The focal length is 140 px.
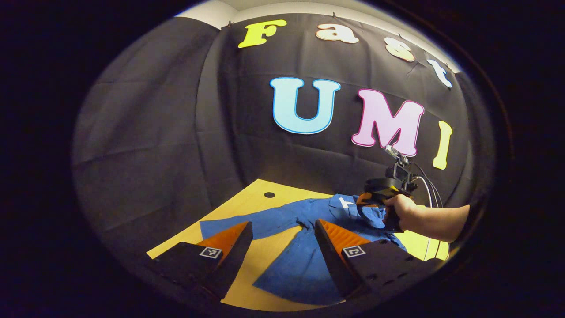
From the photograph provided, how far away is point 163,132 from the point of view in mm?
557

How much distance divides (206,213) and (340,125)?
1.022 meters

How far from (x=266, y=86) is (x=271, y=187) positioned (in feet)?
2.064

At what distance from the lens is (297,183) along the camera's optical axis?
77.9 centimetres

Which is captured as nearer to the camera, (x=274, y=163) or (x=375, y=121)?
(x=375, y=121)

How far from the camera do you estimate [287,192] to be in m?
0.737

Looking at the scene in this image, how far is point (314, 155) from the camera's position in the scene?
2.294 ft

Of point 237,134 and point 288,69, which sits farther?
point 237,134

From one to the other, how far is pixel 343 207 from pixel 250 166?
58.7cm

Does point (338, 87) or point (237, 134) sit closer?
point (338, 87)

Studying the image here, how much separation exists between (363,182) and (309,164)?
313 mm

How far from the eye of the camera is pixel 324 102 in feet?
1.950

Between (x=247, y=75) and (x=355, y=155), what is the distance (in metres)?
0.766

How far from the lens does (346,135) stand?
24.31 inches

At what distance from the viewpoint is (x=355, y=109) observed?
22.18 inches

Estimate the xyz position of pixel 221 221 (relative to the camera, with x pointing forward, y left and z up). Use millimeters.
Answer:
(449, 224, -252)

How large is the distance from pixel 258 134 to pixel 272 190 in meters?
0.356

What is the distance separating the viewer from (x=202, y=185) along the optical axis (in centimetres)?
79.1

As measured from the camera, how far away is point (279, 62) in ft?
1.899

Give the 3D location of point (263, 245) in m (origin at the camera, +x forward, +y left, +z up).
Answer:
(0.365, 0.055, -0.294)

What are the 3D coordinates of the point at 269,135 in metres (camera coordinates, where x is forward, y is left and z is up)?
(0.743, 0.064, 0.159)
